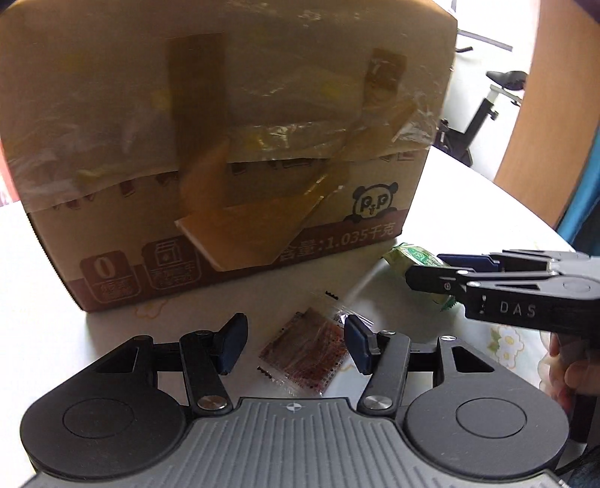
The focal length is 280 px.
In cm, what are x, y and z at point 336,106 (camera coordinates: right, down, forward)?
(2.4, -8.4, 14.4)

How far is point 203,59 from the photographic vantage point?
0.101m

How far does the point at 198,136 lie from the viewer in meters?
0.125

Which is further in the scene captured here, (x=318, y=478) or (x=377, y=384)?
(x=377, y=384)

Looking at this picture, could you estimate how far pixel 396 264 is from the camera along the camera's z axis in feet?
0.685

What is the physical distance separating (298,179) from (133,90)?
4.04 inches

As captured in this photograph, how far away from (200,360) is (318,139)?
0.421 feet

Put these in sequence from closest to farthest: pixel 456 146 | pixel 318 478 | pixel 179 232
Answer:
pixel 318 478
pixel 179 232
pixel 456 146

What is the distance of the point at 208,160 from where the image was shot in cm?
13.4

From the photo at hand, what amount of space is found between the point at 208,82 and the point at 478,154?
1.655m

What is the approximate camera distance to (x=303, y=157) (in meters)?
0.151

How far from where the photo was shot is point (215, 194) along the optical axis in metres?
0.144

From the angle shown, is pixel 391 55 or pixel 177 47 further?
pixel 391 55

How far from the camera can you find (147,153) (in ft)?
0.393

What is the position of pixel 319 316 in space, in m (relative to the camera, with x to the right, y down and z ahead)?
(0.017, 0.043, 0.189)

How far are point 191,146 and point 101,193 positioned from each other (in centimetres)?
5.5

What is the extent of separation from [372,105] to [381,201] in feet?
0.282

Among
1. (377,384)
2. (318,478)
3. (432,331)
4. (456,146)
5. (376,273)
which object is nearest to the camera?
(318,478)

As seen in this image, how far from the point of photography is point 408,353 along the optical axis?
8.6cm

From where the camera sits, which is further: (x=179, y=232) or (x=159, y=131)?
(x=179, y=232)

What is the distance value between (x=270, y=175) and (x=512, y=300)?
0.478 ft

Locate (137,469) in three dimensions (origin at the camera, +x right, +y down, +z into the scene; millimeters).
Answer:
(-30, 41, 35)

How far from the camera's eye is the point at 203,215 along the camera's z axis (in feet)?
0.437
